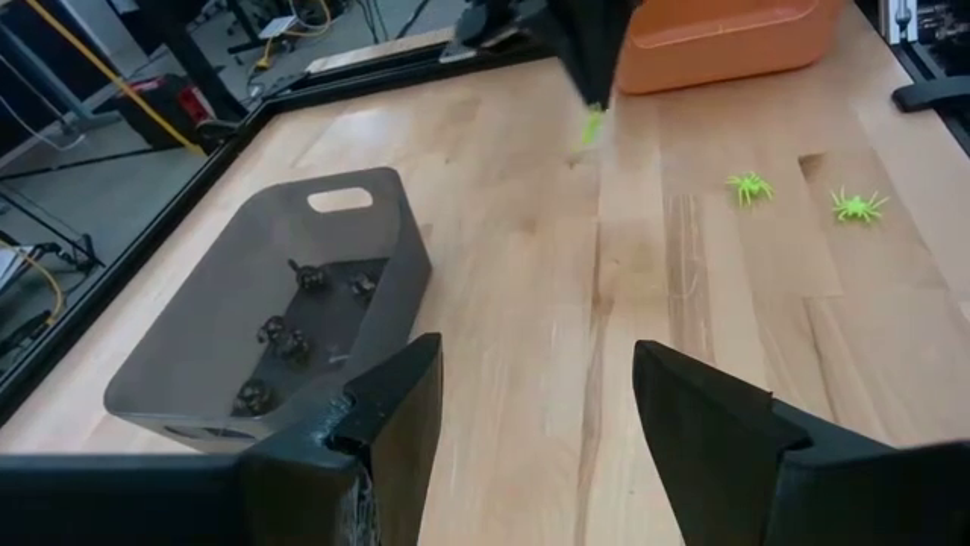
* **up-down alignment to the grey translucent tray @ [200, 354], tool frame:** down 104 mm
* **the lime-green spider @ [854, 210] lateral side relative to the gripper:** right
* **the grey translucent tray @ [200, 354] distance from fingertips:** 301 mm
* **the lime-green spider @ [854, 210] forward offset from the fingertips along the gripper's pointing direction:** 207 mm
